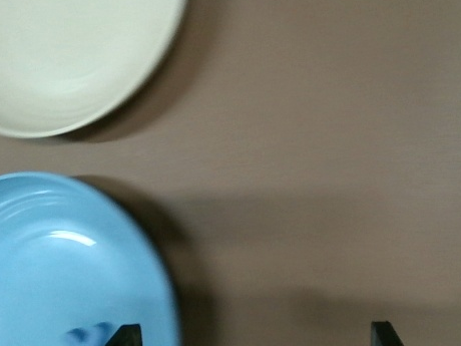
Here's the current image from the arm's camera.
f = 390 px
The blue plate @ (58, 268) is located 18 cm from the end effector's fingertips.
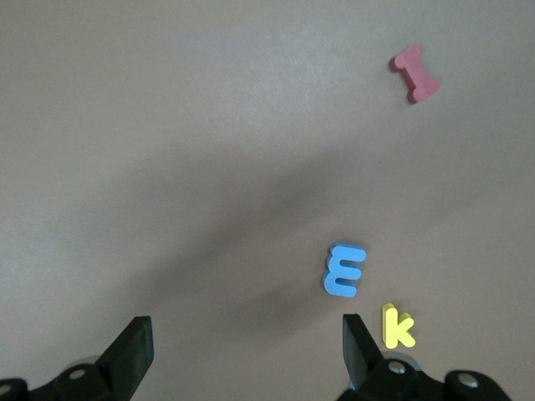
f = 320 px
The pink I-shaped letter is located 18 cm from the end effector's fingertips.
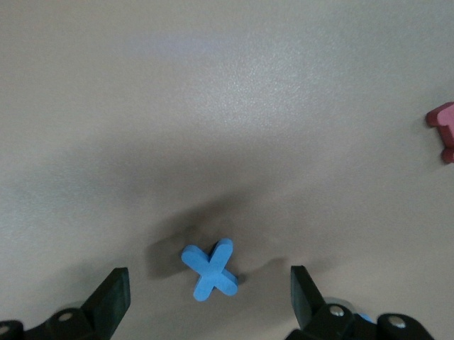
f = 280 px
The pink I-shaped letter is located 15 cm from the end effector's fingertips.
